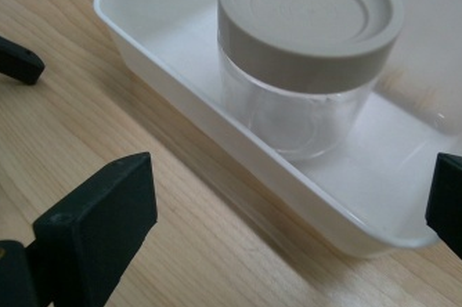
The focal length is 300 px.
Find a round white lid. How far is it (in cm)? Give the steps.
Pixel: (310, 32)
Endpoints: (219, 37), (394, 37)
Size in the image = 394 - 219 = 175 px
Physical size ~ 7.0 cm
Distance from the camera = focal length * physical size / size in the image = 300 * 7.0 / 175 = 12.0 cm
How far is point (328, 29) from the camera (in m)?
0.124
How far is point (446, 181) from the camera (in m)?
0.084
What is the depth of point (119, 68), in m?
0.222
